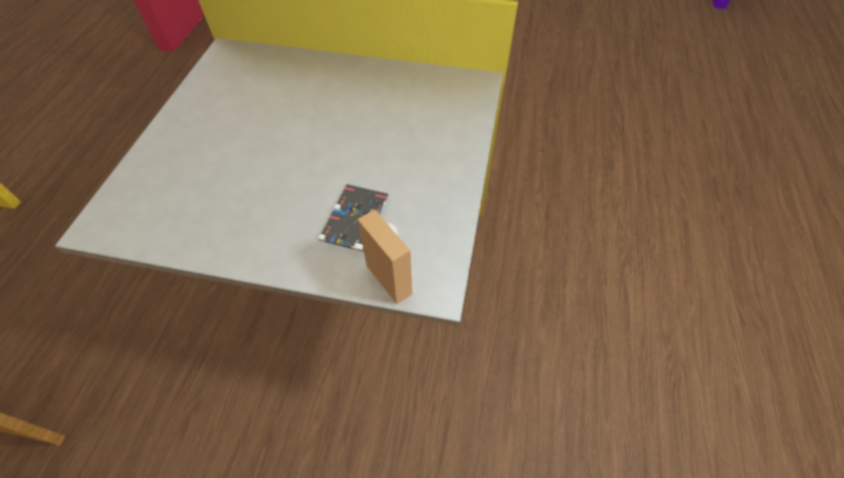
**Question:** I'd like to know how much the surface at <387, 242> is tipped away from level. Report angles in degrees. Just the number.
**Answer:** 0

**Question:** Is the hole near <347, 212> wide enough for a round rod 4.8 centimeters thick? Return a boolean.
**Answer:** False

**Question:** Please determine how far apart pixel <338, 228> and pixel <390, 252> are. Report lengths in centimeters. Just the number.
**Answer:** 29.4

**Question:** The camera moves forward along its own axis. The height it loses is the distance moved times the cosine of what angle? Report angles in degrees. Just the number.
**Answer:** 35

